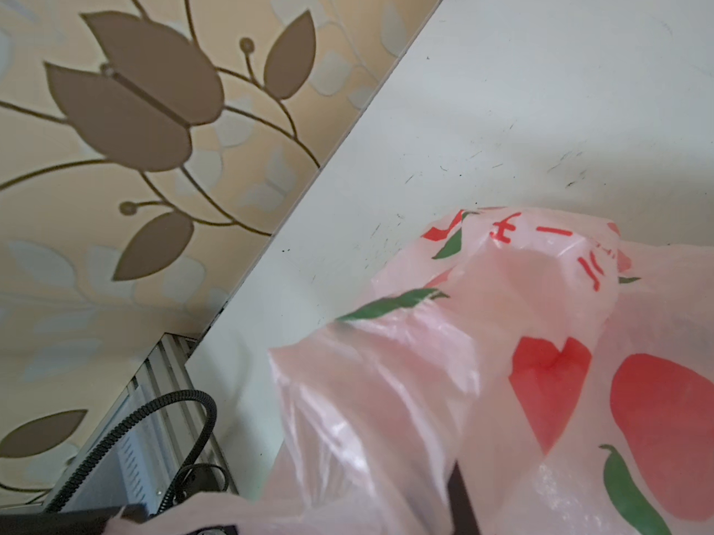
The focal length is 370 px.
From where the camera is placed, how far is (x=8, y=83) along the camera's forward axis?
16.39 inches

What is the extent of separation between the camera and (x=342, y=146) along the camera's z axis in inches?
20.79

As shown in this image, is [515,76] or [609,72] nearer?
[609,72]

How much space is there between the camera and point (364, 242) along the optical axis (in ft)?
1.440

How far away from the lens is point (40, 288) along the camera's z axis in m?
0.512

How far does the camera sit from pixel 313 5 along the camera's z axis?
0.504 metres

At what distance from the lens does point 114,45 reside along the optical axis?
0.436m

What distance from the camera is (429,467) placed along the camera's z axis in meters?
0.084

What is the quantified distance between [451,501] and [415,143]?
1.376 feet

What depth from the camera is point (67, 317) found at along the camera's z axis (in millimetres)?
541

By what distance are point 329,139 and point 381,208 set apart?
21.8 centimetres

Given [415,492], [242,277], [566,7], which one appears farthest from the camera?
[242,277]

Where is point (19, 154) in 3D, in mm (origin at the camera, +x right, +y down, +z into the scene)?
(-322, -105, 445)

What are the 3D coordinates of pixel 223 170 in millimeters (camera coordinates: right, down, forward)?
(-172, -123, 548)

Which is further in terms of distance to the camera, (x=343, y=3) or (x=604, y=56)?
(x=343, y=3)

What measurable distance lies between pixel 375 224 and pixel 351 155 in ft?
0.398

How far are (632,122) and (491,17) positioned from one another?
24.3 centimetres

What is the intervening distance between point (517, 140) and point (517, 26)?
15.8cm

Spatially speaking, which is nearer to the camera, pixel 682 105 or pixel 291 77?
pixel 682 105

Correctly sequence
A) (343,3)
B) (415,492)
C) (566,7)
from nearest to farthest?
1. (415,492)
2. (566,7)
3. (343,3)

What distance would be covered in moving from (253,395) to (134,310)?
0.751 feet

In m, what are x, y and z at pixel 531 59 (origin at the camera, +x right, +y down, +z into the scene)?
(0.194, -0.218, 0.380)

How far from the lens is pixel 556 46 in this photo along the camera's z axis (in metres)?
0.365
